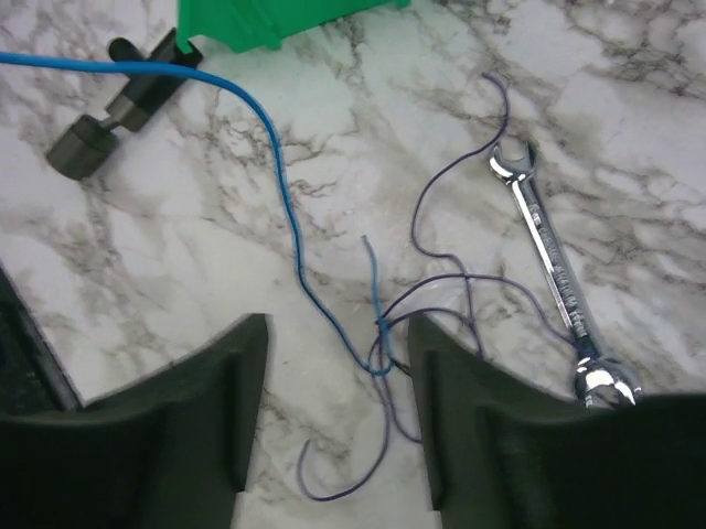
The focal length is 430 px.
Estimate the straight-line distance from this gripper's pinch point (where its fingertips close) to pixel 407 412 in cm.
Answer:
10.0

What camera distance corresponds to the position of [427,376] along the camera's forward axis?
12.4 centimetres

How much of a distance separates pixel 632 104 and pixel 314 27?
199 mm

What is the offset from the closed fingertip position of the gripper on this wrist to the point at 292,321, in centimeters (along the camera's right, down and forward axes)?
(-3.1, 1.2, 10.3)

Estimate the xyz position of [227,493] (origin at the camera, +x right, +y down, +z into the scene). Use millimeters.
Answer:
(-31, 54, 103)

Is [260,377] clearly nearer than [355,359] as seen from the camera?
Yes

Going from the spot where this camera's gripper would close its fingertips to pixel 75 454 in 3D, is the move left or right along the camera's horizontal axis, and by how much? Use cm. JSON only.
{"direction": "left", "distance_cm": 2.6}

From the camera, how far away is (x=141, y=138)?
0.311 metres

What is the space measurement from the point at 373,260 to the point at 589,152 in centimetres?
12.8

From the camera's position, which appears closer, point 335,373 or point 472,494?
point 472,494

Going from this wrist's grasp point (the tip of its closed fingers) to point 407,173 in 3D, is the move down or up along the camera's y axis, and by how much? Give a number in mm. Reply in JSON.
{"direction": "up", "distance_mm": 74}

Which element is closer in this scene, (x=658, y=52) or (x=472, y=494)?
(x=472, y=494)

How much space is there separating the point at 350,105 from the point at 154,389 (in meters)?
0.229

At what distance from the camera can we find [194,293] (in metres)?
0.274

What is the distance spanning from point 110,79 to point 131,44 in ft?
0.114

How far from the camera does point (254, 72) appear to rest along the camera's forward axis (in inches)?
11.65

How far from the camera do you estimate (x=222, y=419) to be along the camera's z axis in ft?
0.325

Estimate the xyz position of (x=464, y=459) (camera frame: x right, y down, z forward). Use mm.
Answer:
(21, 36, 82)

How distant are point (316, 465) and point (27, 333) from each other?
232 millimetres

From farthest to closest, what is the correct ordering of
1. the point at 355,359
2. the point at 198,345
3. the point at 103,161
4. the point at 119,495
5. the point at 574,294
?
the point at 103,161 → the point at 198,345 → the point at 355,359 → the point at 574,294 → the point at 119,495

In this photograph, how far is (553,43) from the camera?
9.57 inches

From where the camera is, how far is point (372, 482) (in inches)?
8.77

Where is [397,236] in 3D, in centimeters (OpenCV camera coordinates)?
(2.4, -1.7, 24.5)

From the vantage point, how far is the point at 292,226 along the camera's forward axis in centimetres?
26.2

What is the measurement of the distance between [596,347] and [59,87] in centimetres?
42.4

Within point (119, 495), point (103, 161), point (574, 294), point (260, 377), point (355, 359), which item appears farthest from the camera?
point (103, 161)

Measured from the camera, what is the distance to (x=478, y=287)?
228 millimetres
